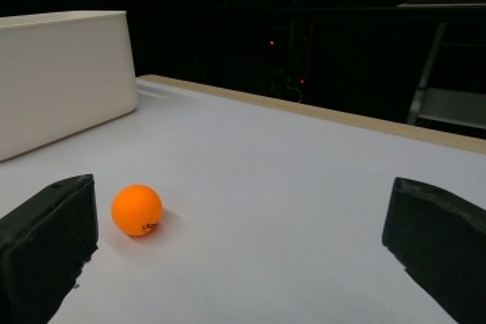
- For a two-finger grasp, how wide is the orange ball at 138,205? [centimetres] Tell me briefly.
- Something like 3.9 cm.
- How far back from the lens is the orange ball at 138,205? [centimetres] Tell me briefly.
- 22.2 cm, roughly.
